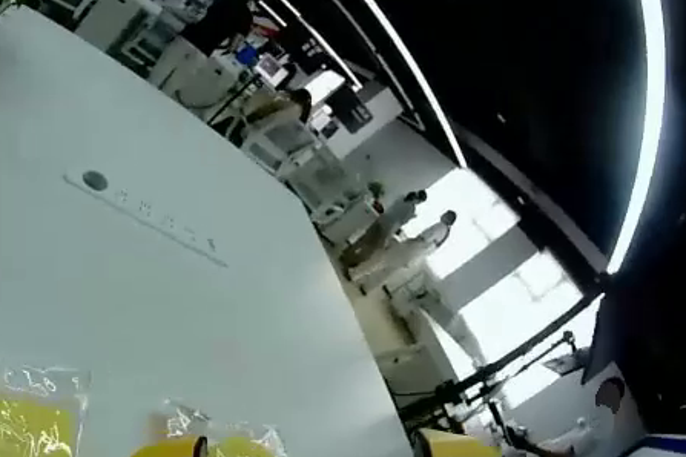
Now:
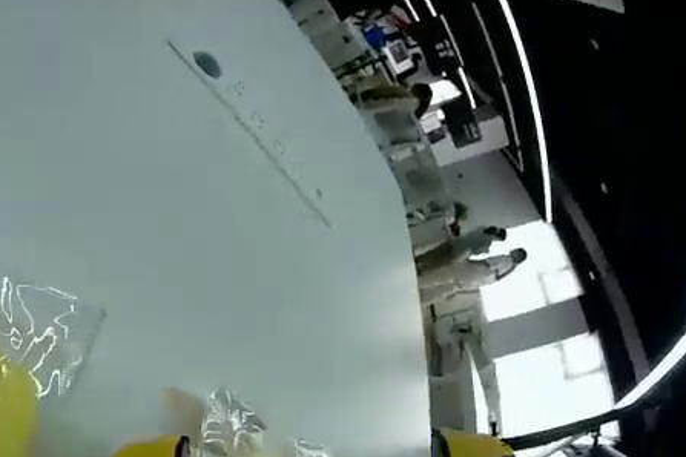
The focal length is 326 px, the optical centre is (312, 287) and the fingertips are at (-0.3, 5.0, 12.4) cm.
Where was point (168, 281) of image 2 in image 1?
[121, 344]
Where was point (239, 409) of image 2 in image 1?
[187, 410]
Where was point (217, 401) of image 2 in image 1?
[172, 408]
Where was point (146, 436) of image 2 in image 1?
[151, 442]
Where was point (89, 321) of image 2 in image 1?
[86, 380]
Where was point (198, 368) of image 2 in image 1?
[162, 392]
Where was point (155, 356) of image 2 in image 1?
[128, 390]
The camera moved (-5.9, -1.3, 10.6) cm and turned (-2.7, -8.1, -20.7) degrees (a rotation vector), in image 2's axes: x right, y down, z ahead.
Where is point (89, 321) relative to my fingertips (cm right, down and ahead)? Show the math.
In image 1: (86, 380)
Lens distortion: too large to triangulate
Depth by eye ≈ 13.1 cm
Right of the camera ≈ -10.8 cm
Down from the camera ≈ 1.7 cm
Offset = (right, down, depth) − fingertips = (-10.8, 1.7, 13.1) − (-0.3, 5.0, 12.4) = (-10.5, -3.3, 0.7) cm
If I closed now, would that point be between the fingertips? no
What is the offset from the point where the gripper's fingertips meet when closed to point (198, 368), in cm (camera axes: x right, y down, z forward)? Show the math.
In image 1: (162, 392)
Lens distortion: significant, but it mostly cancels in the depth
With the camera's turn undone = (162, 392) rotated by (2.7, 8.1, 20.7) degrees = (193, 323)
Parallax in y = 323 − 368 = -45 px
Pixels from centre = 323 − 287 = 36 px
Depth = (focal length × move down − pixels from centre × move ahead) / parallax = (326 × (-1.3) − 36 × 10.6) / (-45) = (-423.8 − 381.6) / (-45) = -805.4 / (-45) = 17.9 cm
Right of the camera ≈ -6.7 cm
Down from the camera ≈ 4.8 cm
Offset = (right, down, depth) − fingertips = (-6.7, 4.8, 17.9) − (-0.3, 5.0, 12.4) = (-6.4, -0.2, 5.5) cm
If I closed now, would that point be between the fingertips? no
